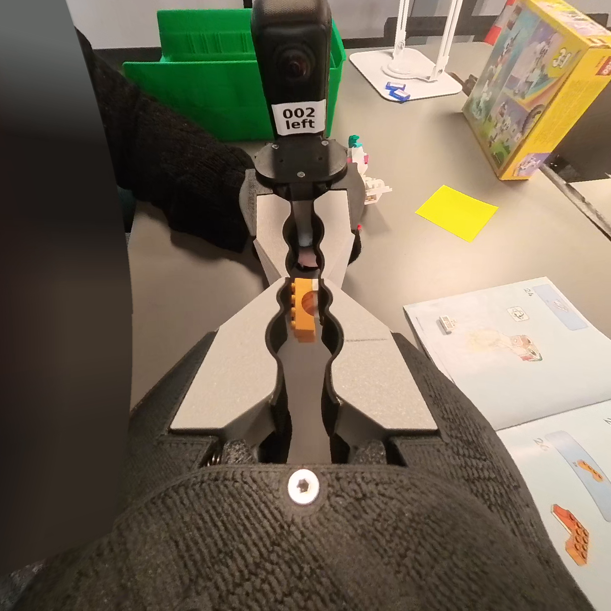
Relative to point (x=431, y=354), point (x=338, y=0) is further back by 183.3 centimeters.
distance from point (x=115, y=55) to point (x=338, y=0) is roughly 183.8 centimeters
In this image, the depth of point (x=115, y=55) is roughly 210.5 centimeters.
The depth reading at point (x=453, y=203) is 35.2 centimeters.
